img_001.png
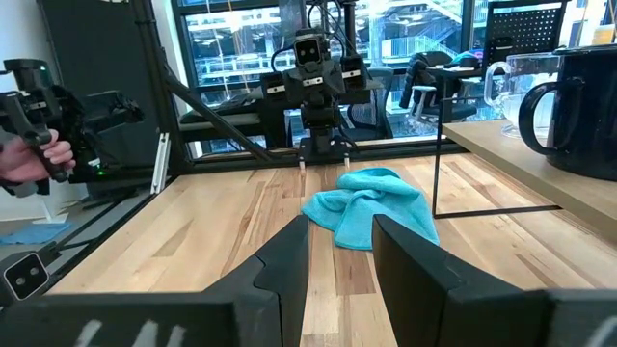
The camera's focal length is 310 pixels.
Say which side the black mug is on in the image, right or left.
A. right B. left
A
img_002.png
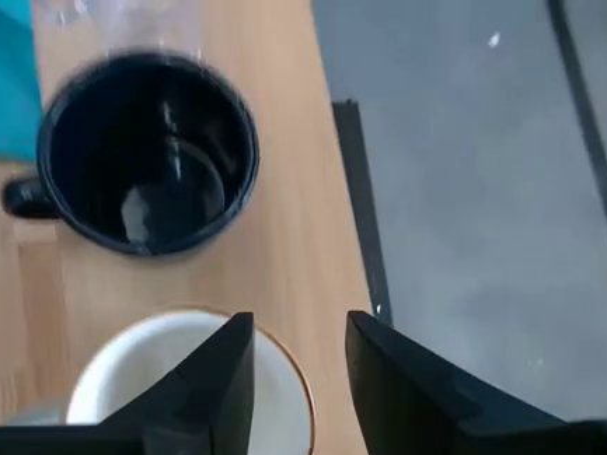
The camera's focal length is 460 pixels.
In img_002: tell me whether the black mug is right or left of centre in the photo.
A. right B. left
B
